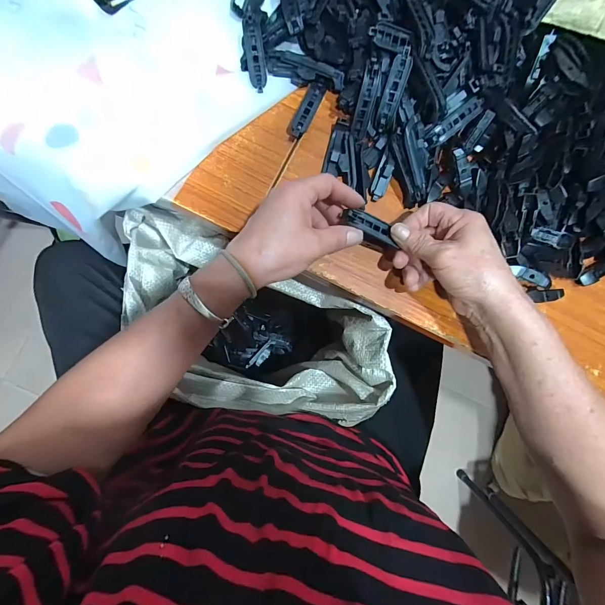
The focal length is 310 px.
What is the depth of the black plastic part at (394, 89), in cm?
31.9
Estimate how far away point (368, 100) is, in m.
0.322
